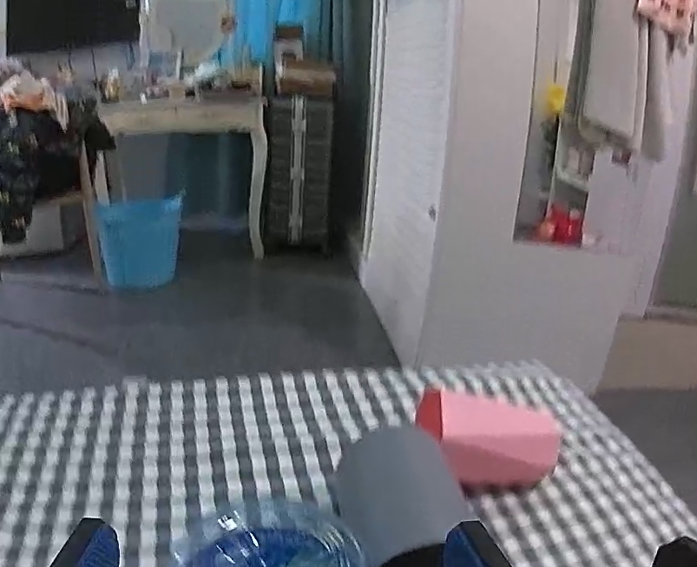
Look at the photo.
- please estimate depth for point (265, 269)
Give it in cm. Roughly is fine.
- Somewhere near 224 cm.
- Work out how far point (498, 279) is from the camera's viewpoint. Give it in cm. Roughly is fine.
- Roughly 130 cm from the viewpoint.
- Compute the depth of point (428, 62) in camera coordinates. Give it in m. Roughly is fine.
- About 1.32 m from the camera.
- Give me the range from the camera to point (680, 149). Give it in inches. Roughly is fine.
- Depth: 50 in.
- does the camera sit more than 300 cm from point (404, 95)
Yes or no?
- No.
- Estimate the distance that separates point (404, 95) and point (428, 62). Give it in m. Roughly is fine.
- Somewhere around 0.25 m.
